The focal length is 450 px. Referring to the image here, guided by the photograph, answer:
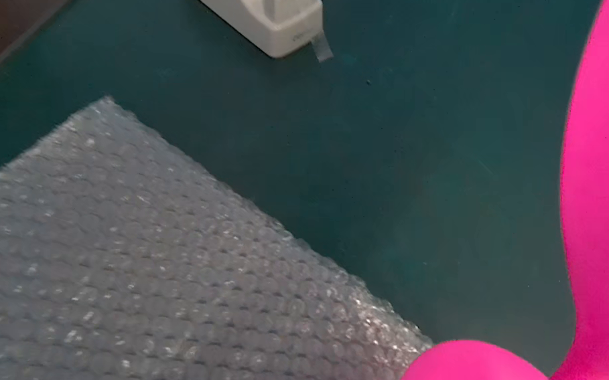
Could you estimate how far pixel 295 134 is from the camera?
0.924ft

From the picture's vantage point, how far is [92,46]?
30.3 cm

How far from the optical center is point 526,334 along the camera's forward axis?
0.769 ft

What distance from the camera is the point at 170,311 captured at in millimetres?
236

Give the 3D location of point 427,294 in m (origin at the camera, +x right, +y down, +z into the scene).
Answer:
(0.068, 0.052, 0.242)

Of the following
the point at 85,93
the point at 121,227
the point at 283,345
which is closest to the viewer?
the point at 283,345

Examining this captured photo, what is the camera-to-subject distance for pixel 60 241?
24.9cm

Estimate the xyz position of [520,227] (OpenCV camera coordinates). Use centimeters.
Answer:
(13.3, 2.2, 26.0)

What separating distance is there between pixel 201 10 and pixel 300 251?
17.7cm

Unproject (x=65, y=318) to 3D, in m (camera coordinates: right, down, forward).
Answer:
(-0.103, 0.052, 0.234)

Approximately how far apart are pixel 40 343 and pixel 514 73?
0.316 metres

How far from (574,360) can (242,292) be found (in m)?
0.169

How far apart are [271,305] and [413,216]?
91mm

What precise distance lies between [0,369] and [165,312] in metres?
0.064

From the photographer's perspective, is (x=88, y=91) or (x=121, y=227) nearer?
(x=121, y=227)

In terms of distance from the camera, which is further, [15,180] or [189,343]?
[15,180]

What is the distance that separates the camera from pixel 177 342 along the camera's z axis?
0.230m

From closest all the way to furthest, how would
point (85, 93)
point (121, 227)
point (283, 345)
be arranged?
point (283, 345) < point (121, 227) < point (85, 93)

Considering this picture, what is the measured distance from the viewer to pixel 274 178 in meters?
0.268

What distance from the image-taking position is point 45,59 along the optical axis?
0.973 ft

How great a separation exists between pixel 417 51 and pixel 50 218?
0.239 m

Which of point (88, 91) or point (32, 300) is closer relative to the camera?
point (32, 300)

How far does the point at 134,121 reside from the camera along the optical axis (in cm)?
28.0
